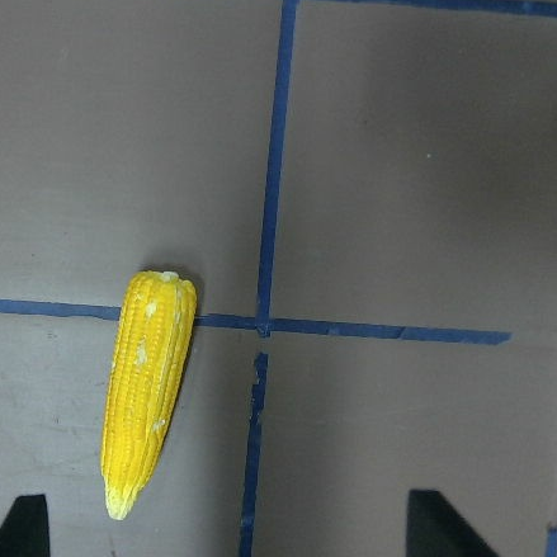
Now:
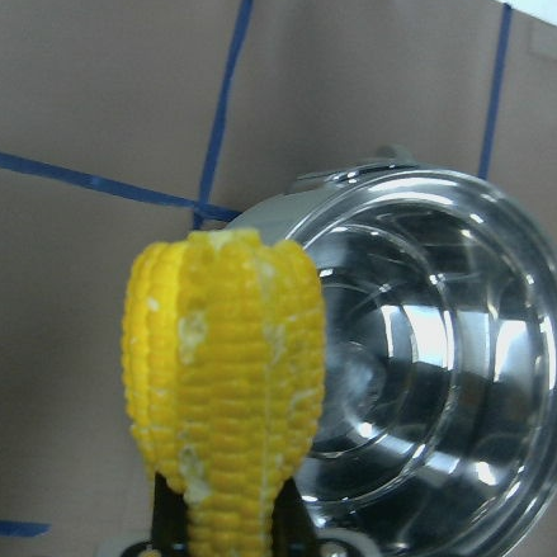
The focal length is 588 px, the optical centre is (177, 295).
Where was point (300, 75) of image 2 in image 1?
out of view
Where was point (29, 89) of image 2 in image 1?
out of view
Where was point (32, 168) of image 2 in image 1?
out of view
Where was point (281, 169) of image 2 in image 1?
out of view
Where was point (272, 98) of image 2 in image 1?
out of view
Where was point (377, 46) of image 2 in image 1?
out of view
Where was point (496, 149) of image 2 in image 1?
out of view
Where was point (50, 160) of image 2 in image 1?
out of view
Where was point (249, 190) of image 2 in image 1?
out of view
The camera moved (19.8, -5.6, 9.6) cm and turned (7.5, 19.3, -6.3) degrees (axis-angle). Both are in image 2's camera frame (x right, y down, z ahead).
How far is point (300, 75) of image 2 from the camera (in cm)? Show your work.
Match in image 1: out of view, so can't triangulate
Depth by eye ≈ 45.4 cm
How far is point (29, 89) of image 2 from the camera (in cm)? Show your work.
Match in image 1: out of view, so can't triangulate
Depth by eye ≈ 39.2 cm
